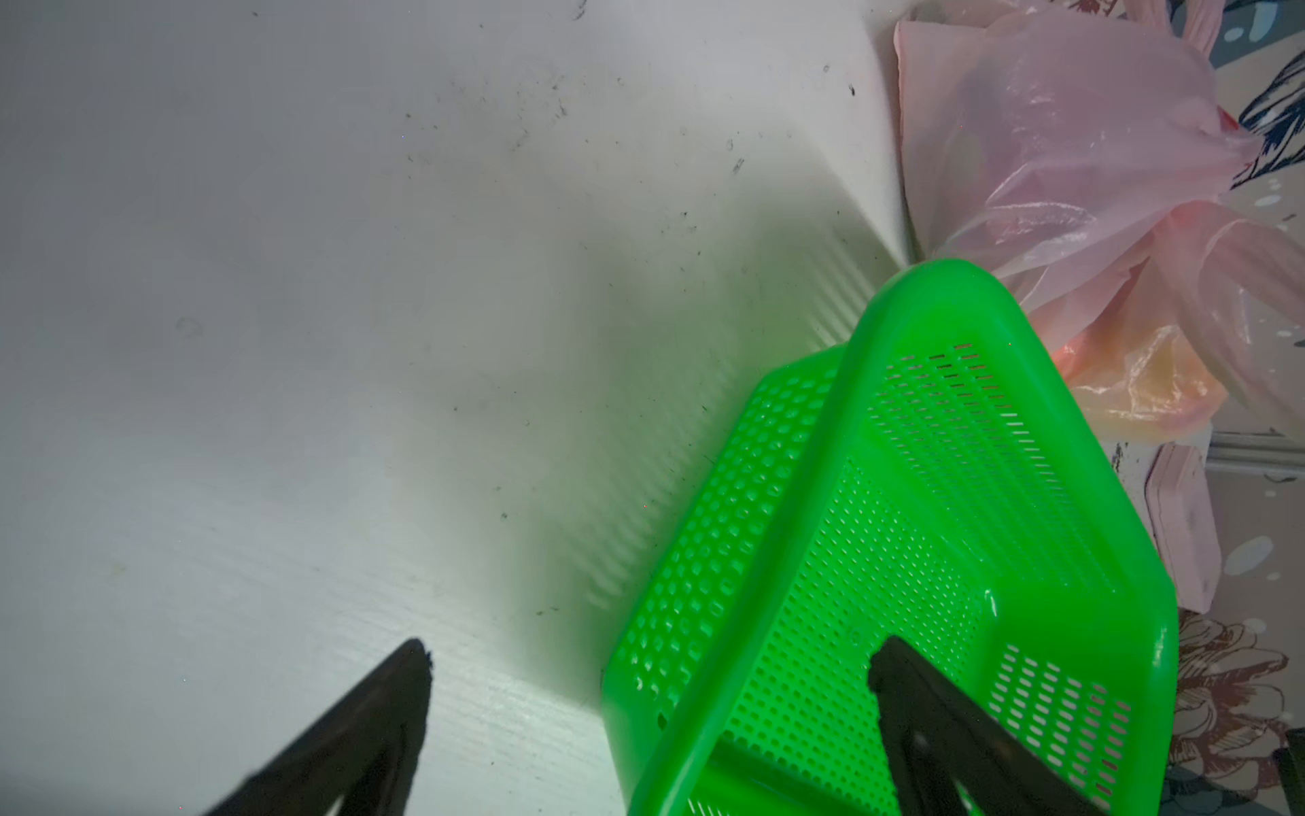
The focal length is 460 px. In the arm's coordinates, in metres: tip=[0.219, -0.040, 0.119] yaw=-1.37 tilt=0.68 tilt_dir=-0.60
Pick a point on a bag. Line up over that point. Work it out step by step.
Bag: pixel (1059, 177)
Going straight down, the gripper lands at: (511, 527)
Gap right in the image ≈ 0.259 m
Gap up in the image ≈ 0.154 m
Image right, in the arm's axes = (cos(yaw), sin(yaw)) = (cos(-1.37), sin(-1.37)) = (0.199, -0.980)
Image up, in the arm's axes = (-sin(yaw), cos(yaw)) = (0.980, 0.199)
Move = gap right · image right + gap up · image up = 0.259 · (0.199, -0.980) + 0.154 · (0.980, 0.199) = (0.202, -0.223) m
New position = tip + move = (0.219, -0.040) + (0.202, -0.223) = (0.421, -0.263) m
Distance to move = √(0.202² + (-0.223)²) = 0.301 m
Lined up to begin with (within 0.02 m)? 0.301 ≥ 0.02, so no
